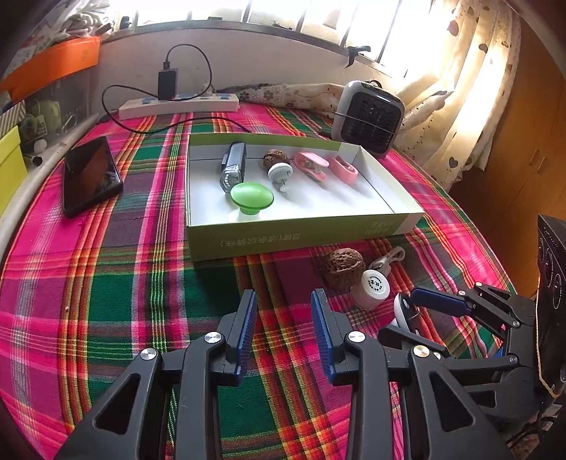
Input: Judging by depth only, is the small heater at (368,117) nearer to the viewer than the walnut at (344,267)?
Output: no
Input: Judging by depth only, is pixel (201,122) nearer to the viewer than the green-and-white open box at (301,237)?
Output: no
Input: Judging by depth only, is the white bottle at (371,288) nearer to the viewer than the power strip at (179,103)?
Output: yes
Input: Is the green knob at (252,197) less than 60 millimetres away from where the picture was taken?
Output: no
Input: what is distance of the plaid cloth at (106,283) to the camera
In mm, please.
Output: 116
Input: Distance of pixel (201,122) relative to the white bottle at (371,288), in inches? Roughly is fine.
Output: 14
